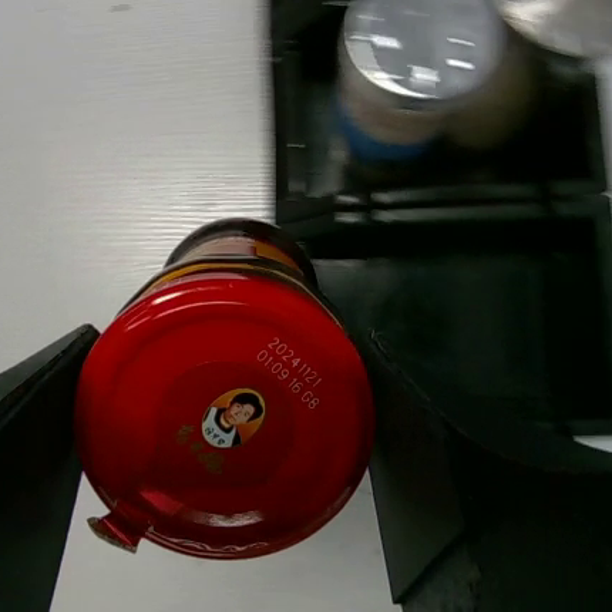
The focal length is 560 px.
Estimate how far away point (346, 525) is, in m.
0.355
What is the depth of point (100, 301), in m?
0.381
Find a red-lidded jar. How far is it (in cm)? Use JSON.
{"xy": [227, 406], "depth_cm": 11.0}
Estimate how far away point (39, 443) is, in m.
0.105
